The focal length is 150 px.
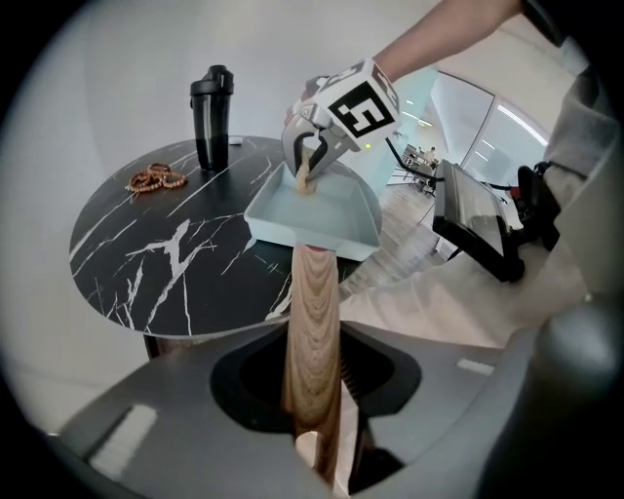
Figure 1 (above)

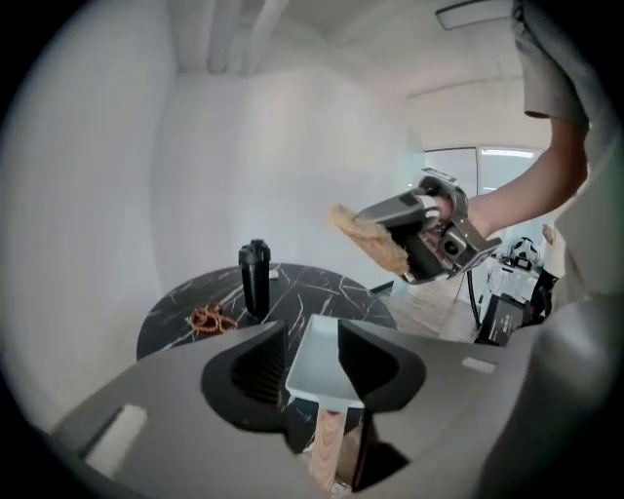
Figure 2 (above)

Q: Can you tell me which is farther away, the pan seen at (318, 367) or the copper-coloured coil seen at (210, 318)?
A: copper-coloured coil
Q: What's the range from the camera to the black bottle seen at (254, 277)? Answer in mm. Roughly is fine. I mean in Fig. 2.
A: 369
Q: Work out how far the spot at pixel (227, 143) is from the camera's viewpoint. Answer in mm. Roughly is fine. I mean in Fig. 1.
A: 270
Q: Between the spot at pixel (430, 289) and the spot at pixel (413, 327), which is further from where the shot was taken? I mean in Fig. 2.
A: spot at pixel (430, 289)
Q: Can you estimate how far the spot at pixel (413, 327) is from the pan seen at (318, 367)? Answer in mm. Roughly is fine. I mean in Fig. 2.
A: 1405
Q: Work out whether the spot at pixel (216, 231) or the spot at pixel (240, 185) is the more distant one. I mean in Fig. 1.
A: spot at pixel (240, 185)
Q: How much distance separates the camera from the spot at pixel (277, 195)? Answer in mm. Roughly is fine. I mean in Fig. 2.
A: 961
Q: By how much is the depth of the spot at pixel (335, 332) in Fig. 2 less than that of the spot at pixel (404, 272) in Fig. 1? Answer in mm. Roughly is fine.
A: 786
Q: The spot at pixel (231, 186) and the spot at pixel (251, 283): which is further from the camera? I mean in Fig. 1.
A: spot at pixel (231, 186)
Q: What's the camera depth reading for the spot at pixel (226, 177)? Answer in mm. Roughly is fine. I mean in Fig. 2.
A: 785
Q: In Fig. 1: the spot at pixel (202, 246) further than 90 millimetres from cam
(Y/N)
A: Y.
